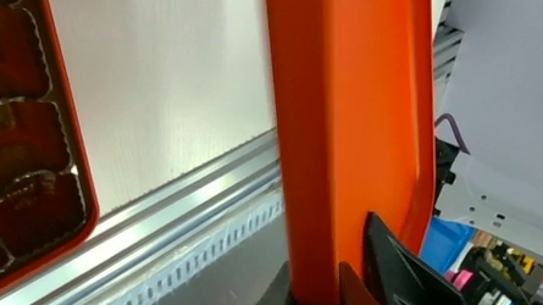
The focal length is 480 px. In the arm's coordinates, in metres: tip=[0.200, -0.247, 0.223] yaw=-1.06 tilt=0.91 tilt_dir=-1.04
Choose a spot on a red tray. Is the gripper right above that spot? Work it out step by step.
Red tray: at (35, 157)
Where the gripper would land: (20, 68)
Offset right in the picture ≈ -0.013 m, after correcting for the viewing angle (in raw pixels, the point is right of the landing spot)
Offset up in the picture ≈ -0.049 m
Picture right, in the arm's axes = (cos(yaw), sin(yaw)) = (cos(-1.06), sin(-1.06)) = (0.489, -0.872)
Picture up, in the arm's axes = (-sin(yaw), cos(yaw)) = (0.872, 0.489)
Move = offset right × picture right + offset up × picture up = -0.013 × (0.489, -0.872) + (-0.049) × (0.872, 0.489) = (-0.049, -0.013) m
New position = tip + move = (0.200, -0.247) + (-0.049, -0.013) = (0.151, -0.260) m
Distance to move = √((-0.049)² + (-0.013)²) = 0.051 m
Lined up (within 0.02 m)? 0.051 ≥ 0.02, so no
